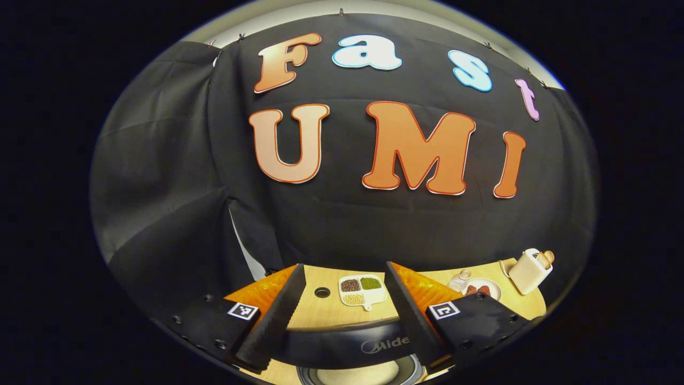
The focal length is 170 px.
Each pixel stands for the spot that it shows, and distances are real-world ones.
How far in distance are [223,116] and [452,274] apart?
3.782 feet

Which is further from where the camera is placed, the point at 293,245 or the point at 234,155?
the point at 293,245

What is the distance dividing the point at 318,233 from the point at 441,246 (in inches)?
18.82

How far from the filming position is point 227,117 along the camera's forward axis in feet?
1.49

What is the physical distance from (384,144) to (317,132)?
18.9 centimetres

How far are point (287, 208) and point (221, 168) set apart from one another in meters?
0.33

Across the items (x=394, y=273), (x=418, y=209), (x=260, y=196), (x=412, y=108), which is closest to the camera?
(x=394, y=273)

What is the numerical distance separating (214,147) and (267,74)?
0.36 meters

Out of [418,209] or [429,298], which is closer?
[429,298]

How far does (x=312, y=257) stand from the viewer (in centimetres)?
64.2

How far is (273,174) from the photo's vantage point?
51.3cm

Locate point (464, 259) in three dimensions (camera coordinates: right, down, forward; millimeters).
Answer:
(543, 325, 564)

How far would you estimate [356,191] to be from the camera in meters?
0.50

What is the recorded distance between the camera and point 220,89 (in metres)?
0.39

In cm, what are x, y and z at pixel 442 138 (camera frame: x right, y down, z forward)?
(29.3, -18.4, 41.0)

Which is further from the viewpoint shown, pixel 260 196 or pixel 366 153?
pixel 260 196

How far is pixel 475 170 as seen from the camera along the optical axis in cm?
43.3

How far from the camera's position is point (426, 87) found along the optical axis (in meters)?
0.36

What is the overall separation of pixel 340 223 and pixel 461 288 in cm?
45.2

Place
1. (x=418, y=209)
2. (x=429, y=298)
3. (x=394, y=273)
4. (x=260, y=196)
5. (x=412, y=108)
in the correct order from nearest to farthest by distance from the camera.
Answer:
(x=429, y=298), (x=394, y=273), (x=412, y=108), (x=418, y=209), (x=260, y=196)

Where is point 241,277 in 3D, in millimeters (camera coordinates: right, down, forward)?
(-565, 530, 730)

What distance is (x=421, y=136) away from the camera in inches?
16.36

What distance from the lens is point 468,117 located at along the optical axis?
36.9cm
